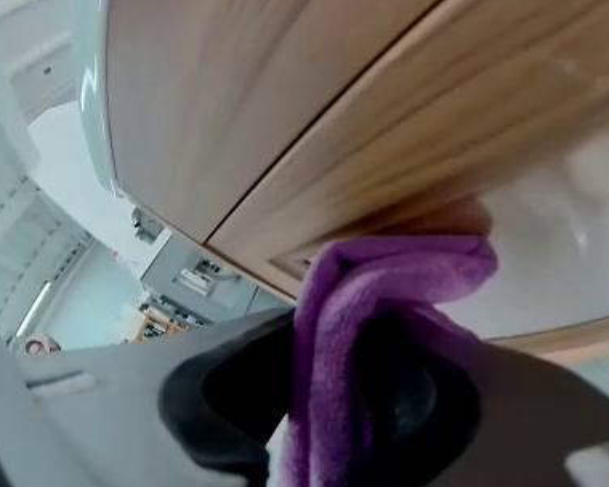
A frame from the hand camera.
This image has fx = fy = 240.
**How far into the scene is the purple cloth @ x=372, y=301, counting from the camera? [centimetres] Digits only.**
9.3

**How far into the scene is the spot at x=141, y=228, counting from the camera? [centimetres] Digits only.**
250.6

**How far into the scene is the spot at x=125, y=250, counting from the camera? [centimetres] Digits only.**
240.6

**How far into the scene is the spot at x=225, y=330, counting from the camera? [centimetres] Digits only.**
9.1

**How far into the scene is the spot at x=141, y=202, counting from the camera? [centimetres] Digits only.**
16.8

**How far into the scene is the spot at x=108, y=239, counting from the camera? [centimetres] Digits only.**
232.8

